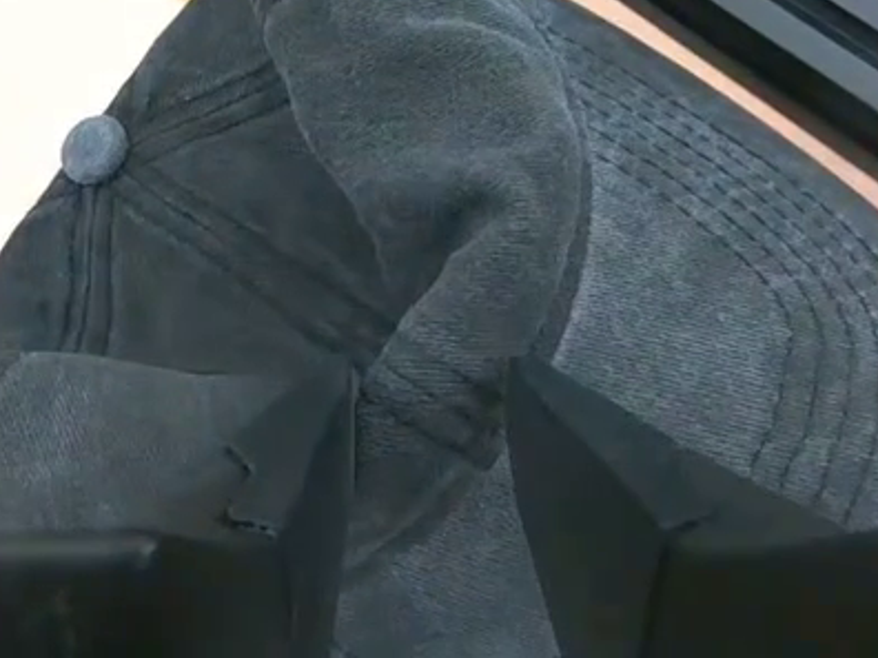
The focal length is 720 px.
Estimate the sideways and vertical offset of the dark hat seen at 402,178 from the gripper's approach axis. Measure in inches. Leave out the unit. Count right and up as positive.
-0.2, 1.1
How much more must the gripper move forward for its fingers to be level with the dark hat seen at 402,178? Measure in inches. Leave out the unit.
0.8
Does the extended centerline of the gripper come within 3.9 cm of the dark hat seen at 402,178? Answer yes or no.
yes
